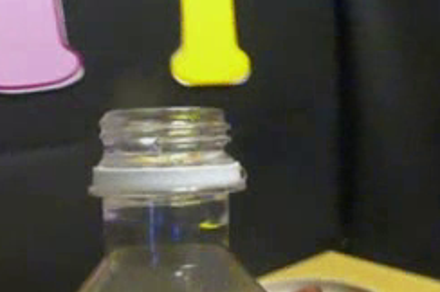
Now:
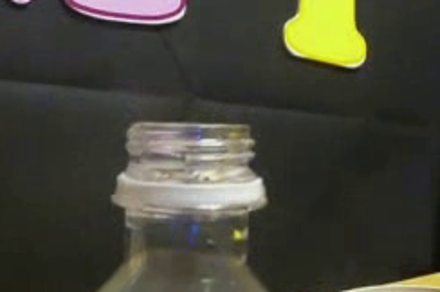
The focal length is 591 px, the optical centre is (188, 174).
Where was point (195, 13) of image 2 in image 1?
[91, 69]
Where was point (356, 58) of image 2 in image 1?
[240, 74]
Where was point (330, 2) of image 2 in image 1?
[211, 29]
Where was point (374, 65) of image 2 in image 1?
[258, 77]
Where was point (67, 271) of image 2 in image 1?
out of view
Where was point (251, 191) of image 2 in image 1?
moved
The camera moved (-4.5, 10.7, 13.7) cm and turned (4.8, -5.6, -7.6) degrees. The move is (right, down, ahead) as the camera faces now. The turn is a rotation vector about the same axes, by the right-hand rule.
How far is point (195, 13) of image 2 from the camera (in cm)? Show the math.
Match in image 1: (91, 69)
Lens distortion: too large to triangulate
Estimated depth ≈ 65.5 cm
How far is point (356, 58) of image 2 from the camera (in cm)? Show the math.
Match in image 1: (240, 74)
Lens distortion: too large to triangulate
Estimated depth ≈ 81.7 cm
